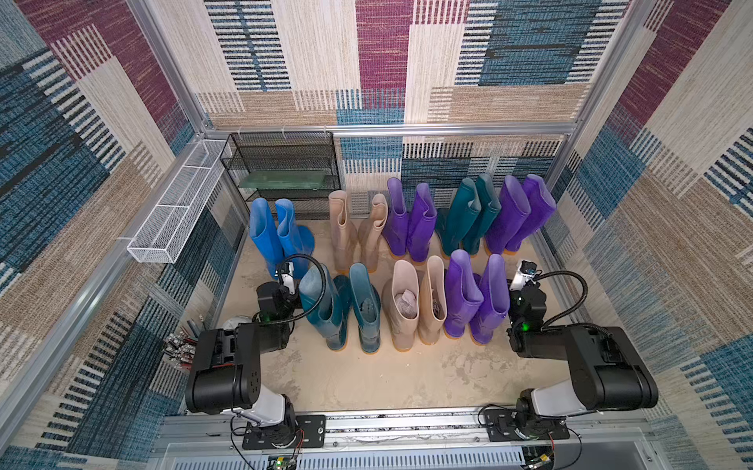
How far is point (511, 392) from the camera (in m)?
0.809
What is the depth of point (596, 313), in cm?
92.7
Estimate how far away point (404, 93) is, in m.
0.888
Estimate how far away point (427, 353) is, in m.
0.872
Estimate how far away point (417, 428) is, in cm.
76.7
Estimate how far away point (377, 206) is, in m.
0.906
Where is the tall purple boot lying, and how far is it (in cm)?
(542, 203), 89.9 cm
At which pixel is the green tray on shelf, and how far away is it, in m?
(257, 179), 0.997 m
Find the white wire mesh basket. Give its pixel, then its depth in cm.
(169, 224), 74.2 cm
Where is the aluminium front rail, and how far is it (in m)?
(443, 439), 0.739 m
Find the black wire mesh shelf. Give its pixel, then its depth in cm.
(302, 168), 109.6 cm
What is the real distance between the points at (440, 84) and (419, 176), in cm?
34.0
